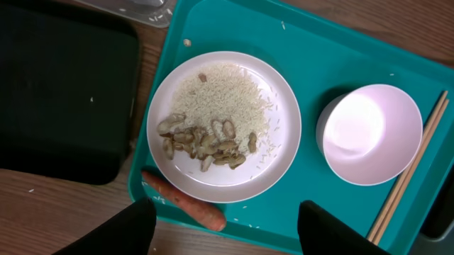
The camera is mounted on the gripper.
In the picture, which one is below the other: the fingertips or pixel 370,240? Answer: Pixel 370,240
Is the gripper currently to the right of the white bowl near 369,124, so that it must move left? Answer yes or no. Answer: No
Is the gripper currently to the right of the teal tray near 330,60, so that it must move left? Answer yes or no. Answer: No
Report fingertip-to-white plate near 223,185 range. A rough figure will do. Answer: 218mm
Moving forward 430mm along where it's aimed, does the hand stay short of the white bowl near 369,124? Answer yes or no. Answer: No
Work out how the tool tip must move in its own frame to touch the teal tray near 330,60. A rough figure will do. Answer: Right by 131mm; up by 21mm; forward by 230mm
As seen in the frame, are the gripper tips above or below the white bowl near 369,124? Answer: Below
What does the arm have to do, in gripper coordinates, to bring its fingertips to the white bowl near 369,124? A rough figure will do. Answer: Right by 189mm; down by 56mm; forward by 204mm
